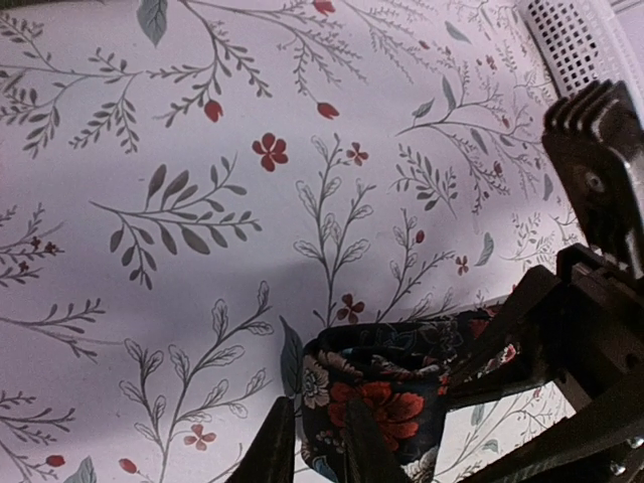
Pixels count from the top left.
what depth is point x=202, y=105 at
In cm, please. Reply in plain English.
I'd estimate 13.4 cm.
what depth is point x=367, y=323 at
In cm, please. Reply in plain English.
I'd estimate 15.2 cm.
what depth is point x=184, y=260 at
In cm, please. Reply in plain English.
I'd estimate 12.4 cm.
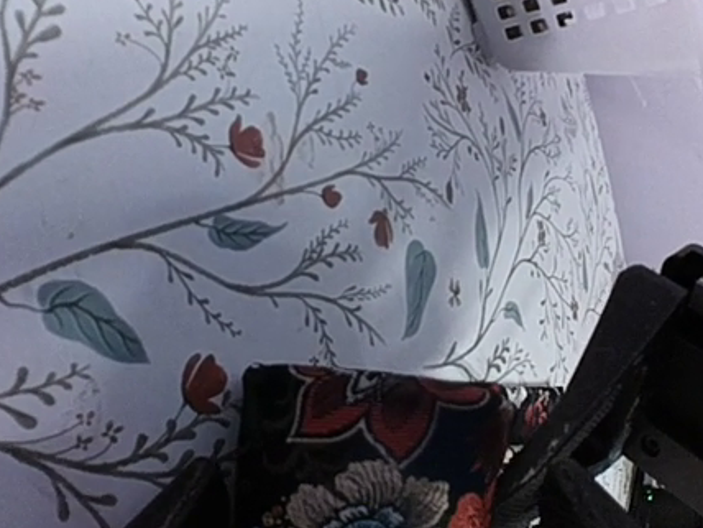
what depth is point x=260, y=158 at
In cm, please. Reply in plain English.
I'd estimate 12.5 cm.
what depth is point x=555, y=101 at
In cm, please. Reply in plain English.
I'd estimate 38.2 cm.
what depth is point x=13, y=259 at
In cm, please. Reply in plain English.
I'd estimate 7.7 cm.
